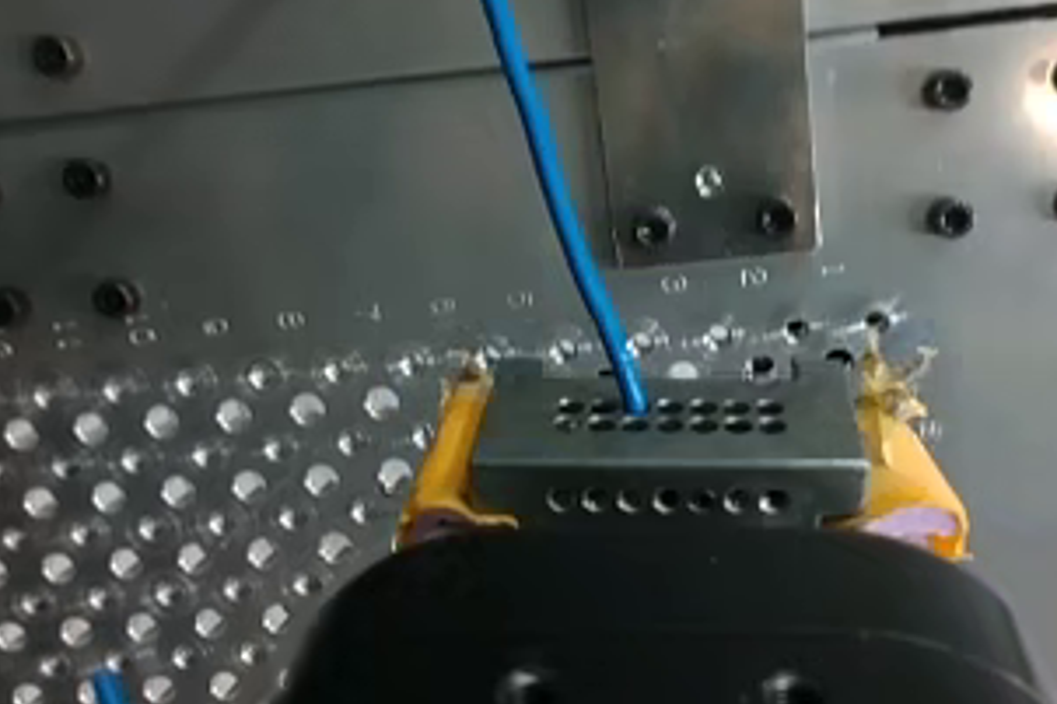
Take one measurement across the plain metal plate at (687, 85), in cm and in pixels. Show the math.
Actual size ≈ 5.2 cm
Edges: (596, 98), (806, 81)
Apparent size = √((806 − 596)² + (98 − 81)²) = 211 px
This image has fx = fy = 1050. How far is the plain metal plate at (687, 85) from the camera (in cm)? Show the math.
Distance = focal length × actual size ÷ apparent size = 1050 × 5.2 ÷ 211 = 25.9 cm
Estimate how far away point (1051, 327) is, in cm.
28.4
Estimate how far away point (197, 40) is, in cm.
25.8
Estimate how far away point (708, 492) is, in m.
0.113
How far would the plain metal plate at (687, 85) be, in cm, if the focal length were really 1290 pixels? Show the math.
Distance = focal length × actual size ÷ apparent size = 1290 × 5.2 ÷ 211 = 31.8 cm
